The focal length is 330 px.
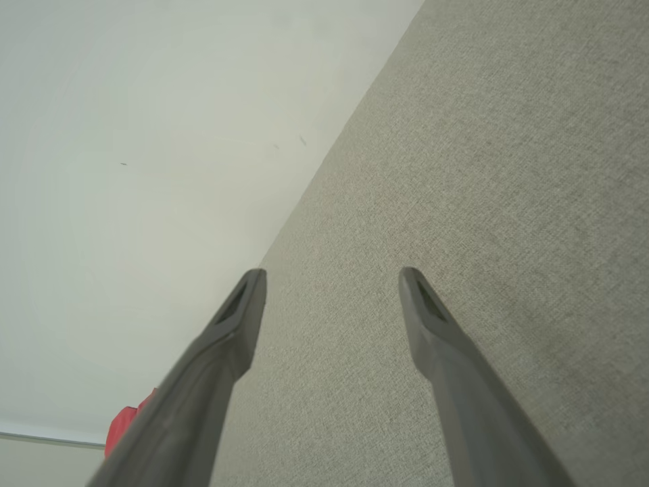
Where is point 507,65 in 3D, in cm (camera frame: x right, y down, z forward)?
(10.9, -10.7, 18.9)

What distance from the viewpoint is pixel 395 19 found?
47.6 cm

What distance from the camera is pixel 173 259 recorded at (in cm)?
67.2

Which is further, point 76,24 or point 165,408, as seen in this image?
point 76,24

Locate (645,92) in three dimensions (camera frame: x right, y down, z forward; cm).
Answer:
(13.0, -6.2, 12.2)

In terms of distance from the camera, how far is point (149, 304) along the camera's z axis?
2.399ft

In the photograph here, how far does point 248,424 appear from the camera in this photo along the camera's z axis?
0.304 meters

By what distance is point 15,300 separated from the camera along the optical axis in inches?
27.06

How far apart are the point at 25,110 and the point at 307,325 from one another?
1.812ft

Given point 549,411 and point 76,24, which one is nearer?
point 549,411

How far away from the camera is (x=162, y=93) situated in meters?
0.500

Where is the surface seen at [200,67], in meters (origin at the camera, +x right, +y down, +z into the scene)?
(-0.181, -0.256, 0.487)

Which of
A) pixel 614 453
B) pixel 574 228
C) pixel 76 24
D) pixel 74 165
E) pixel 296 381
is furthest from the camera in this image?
pixel 74 165

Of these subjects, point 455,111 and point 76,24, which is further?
point 76,24

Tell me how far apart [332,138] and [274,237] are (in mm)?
226

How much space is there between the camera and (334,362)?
228 mm

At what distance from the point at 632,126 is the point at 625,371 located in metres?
0.095

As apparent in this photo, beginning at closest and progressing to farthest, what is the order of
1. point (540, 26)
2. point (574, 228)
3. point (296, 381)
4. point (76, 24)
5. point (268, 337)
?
point (574, 228) < point (540, 26) < point (296, 381) < point (268, 337) < point (76, 24)

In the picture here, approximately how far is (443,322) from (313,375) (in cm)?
18.3

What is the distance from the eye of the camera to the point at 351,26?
18.75 inches

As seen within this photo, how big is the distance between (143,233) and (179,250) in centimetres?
6.9

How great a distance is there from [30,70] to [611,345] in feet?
2.258

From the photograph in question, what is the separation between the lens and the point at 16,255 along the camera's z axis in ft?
2.059
